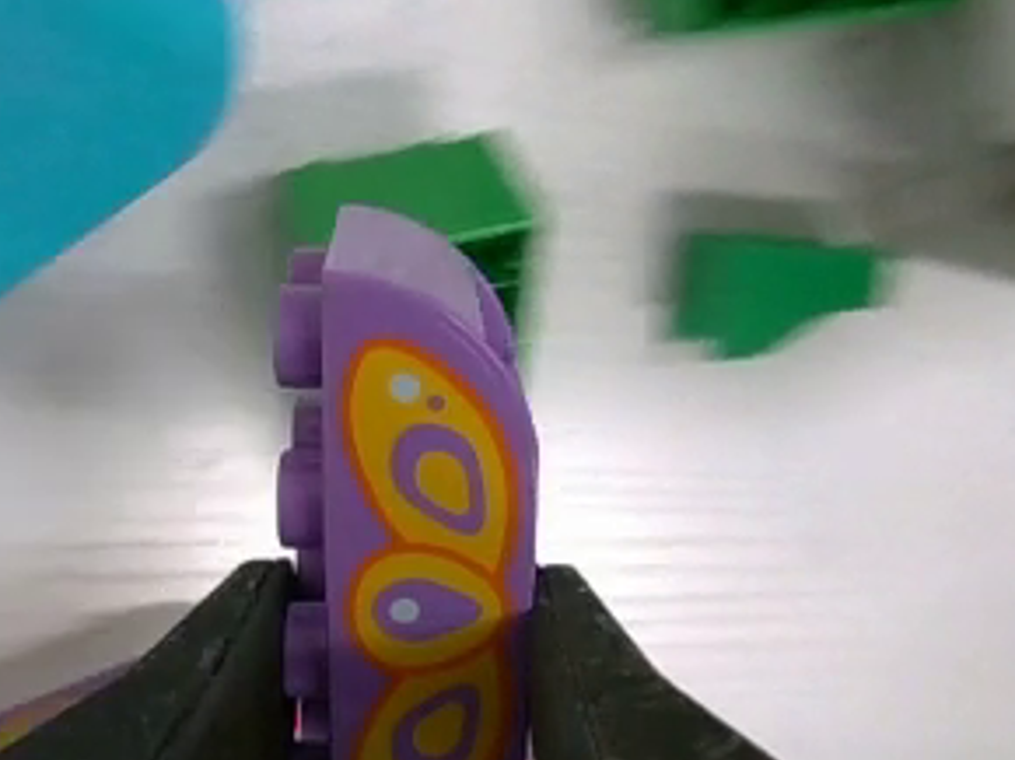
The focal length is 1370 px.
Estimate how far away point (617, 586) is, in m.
0.241
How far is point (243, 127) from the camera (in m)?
0.200
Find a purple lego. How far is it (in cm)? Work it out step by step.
Pixel: (404, 474)
Opposite edges: (295, 549), (533, 549)
Apparent size = 533 - 295 = 238 px
True size: about 2.3 cm
Depth = focal length * true size / apparent size = 1370 * 2.3 / 238 = 13.2 cm
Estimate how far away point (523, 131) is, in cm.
21.4
